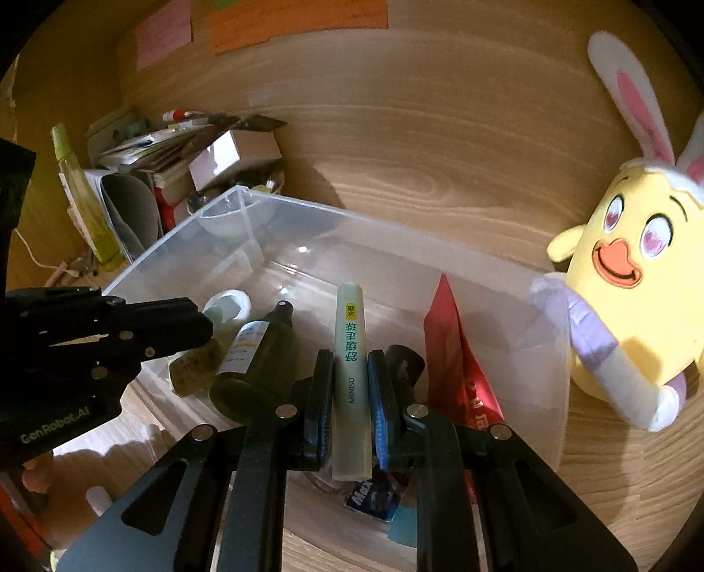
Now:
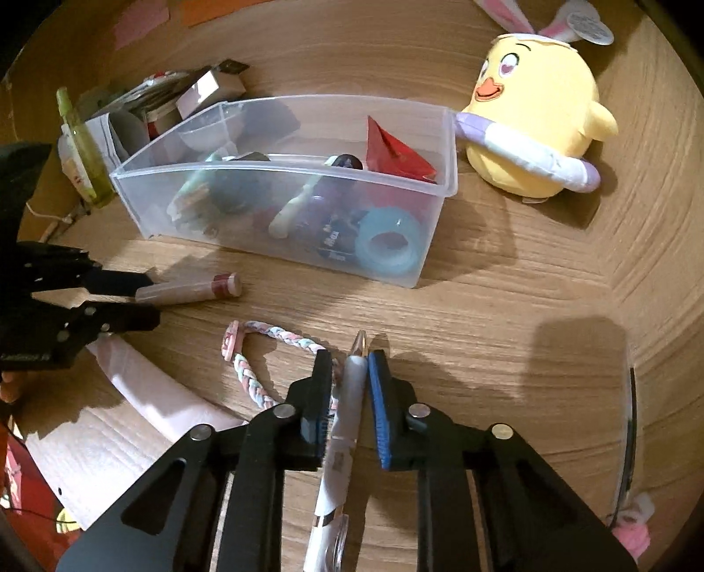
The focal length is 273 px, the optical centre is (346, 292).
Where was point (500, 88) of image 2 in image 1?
[637, 274]
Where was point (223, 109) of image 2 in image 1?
[243, 198]
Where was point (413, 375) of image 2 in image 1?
out of view
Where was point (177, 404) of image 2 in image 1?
out of view
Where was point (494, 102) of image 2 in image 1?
[623, 293]
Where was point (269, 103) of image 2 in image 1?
[303, 211]
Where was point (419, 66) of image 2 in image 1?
[518, 165]
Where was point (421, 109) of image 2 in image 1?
[524, 279]
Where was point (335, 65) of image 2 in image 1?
[402, 143]
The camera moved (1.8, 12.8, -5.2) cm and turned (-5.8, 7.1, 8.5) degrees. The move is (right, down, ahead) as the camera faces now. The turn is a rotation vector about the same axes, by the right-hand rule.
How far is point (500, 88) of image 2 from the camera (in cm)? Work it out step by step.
In image 1: (637, 274)
Lens distortion: too large to triangulate
Depth by eye ≈ 15.2 cm
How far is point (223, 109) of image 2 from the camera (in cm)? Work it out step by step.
In image 1: (243, 198)
Lens distortion: too large to triangulate
Depth by eye ≈ 23.8 cm
